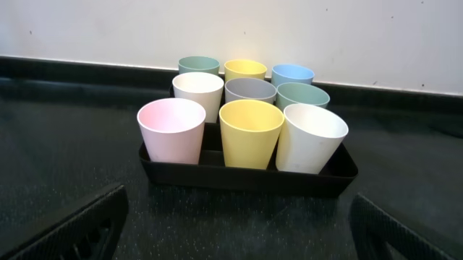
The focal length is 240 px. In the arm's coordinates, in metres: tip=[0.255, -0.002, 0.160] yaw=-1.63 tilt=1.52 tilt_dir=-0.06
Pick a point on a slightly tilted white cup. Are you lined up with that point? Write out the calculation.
Slightly tilted white cup: at (311, 137)
Going straight down, the gripper lands: below the picture
Gap right in the picture ~ 0.085 m
Gap up in the picture ~ 0.154 m
Picture right, in the arm's axes = (cos(yaw), sin(yaw)) = (cos(-1.63), sin(-1.63)) = (-0.059, -0.998)
Picture up, in the arm's axes = (-sin(yaw), cos(yaw)) = (0.998, -0.059)
Move = gap right * picture right + gap up * picture up = 0.085 * (-0.059, -0.998) + 0.154 * (0.998, -0.059) = (0.149, -0.094) m
Goal = tip + move = (0.255, -0.002) + (0.149, -0.094) = (0.404, -0.096) m
Length of the move = sqrt(0.149**2 + (-0.094)**2) = 0.176 m
Lined up (within 0.02 m)? 0.176 >= 0.02, so no
